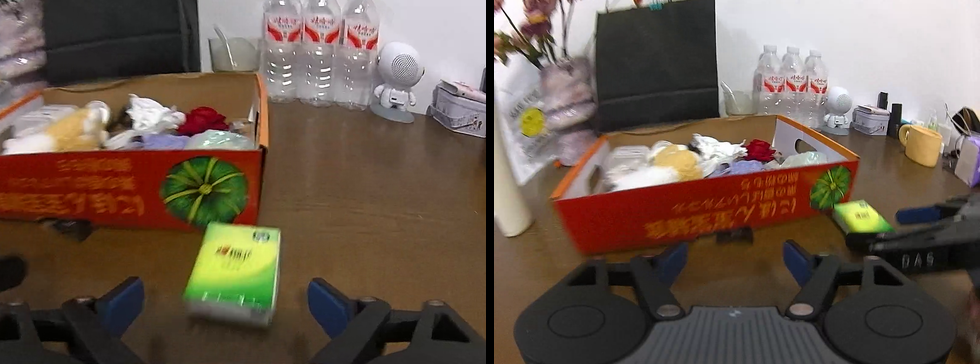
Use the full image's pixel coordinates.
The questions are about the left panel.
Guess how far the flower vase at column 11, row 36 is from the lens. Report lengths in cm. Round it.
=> I'd say 39cm.
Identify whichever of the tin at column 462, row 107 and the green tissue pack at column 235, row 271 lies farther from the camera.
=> That's the tin.
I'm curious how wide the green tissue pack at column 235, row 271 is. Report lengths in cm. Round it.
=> Approximately 5cm.
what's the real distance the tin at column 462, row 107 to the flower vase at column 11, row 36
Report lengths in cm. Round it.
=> roughly 79cm
